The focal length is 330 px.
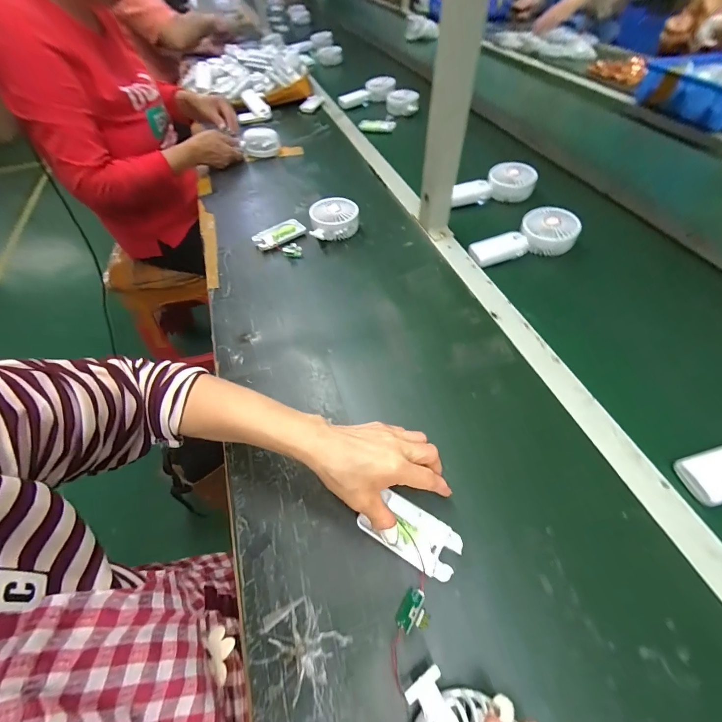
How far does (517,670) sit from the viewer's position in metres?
0.273

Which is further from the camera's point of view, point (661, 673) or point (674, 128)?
point (674, 128)

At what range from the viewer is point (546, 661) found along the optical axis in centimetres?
27.4

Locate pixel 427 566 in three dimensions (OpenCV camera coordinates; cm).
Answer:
(6.1, 18.9, 30.5)

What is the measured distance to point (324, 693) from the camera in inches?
10.48

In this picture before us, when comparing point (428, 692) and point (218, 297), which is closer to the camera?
point (428, 692)

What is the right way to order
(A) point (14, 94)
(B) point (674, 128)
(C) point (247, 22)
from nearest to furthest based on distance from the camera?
(A) point (14, 94), (B) point (674, 128), (C) point (247, 22)

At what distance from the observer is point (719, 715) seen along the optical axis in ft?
0.806

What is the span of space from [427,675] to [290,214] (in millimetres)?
698

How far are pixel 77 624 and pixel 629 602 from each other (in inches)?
16.07

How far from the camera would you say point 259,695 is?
0.873 feet

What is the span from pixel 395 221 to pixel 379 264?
0.133m

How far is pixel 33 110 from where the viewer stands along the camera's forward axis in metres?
0.526

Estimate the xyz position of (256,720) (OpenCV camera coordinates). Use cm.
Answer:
(-8.2, 28.1, 25.8)

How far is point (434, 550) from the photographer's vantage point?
0.318 meters

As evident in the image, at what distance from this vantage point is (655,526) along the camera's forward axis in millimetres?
319

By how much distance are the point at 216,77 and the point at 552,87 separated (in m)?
0.915

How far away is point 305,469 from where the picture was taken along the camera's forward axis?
37.0 cm

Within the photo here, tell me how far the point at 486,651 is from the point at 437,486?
5.41 inches

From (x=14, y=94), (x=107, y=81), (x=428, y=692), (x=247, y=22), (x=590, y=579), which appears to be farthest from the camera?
(x=247, y=22)

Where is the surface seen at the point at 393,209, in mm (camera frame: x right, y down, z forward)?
(67, -314, 687)

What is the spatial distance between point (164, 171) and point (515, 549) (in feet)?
2.922

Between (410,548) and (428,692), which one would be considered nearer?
(428,692)
